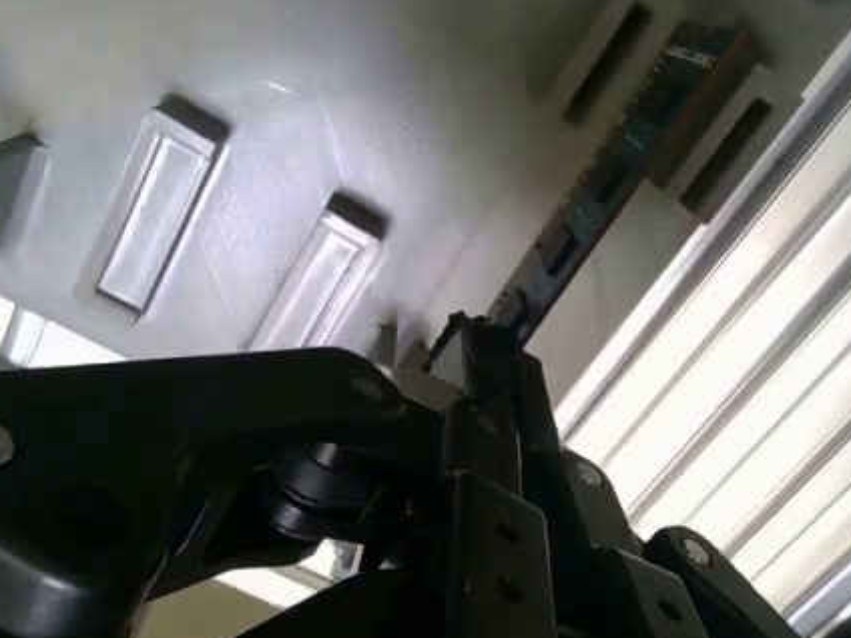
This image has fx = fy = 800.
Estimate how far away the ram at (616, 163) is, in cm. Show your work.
Actual size ~ 6.7 cm
Endpoints: (502, 322), (716, 26)
Apparent size = sqrt((716 - 502)**2 + (322 - 26)**2) = 365 px
Depth = focal length * actual size / apparent size = 800 * 6.7 / 365 = 14.7 cm
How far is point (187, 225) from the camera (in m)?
0.212
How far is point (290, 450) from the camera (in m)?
0.098
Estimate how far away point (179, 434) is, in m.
0.085
